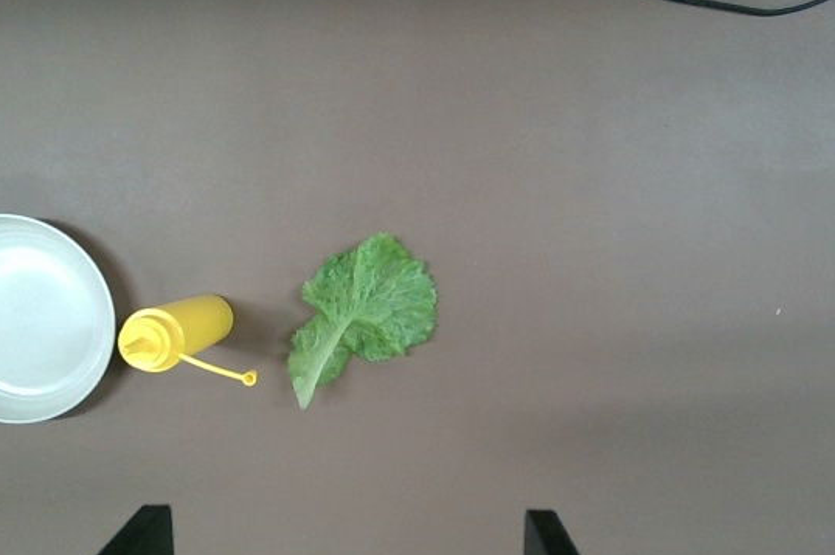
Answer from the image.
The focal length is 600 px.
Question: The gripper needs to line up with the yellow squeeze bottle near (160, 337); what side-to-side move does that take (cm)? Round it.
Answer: 15 cm to the left

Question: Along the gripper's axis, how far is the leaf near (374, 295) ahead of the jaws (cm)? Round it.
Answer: roughly 40 cm

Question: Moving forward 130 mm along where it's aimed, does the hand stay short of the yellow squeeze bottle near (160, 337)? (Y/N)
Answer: Y

